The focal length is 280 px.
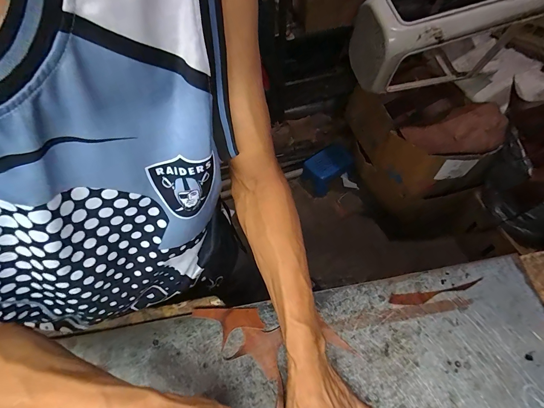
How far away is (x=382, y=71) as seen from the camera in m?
1.11

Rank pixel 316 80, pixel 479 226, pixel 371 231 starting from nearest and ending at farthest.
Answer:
1. pixel 479 226
2. pixel 371 231
3. pixel 316 80

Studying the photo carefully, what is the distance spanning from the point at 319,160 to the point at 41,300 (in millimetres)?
1636

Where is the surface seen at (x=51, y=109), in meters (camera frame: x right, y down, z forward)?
(-0.130, -0.056, 0.169)

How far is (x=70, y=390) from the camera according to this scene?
256 millimetres

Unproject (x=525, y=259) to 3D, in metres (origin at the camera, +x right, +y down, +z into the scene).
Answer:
(0.406, 0.089, 0.457)

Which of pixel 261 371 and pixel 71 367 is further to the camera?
pixel 261 371

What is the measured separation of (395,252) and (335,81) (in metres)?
1.05

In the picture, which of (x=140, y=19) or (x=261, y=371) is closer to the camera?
(x=140, y=19)

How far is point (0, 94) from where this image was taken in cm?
14.8

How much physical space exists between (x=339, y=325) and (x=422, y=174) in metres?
1.11

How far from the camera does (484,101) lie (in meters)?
1.32

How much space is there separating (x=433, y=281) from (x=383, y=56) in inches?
37.18

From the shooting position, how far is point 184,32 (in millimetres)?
187

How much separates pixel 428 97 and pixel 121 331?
1.52 m

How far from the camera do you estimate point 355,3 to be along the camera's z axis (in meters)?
1.21

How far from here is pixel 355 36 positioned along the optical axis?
4.091 feet

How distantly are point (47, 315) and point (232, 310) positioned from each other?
0.22m

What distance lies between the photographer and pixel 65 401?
253 mm

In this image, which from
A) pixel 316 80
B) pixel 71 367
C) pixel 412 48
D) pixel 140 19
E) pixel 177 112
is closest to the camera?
pixel 140 19

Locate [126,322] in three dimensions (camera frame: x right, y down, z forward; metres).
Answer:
(-0.210, 0.171, 0.411)

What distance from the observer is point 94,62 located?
6.68 inches

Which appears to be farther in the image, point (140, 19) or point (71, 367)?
point (71, 367)
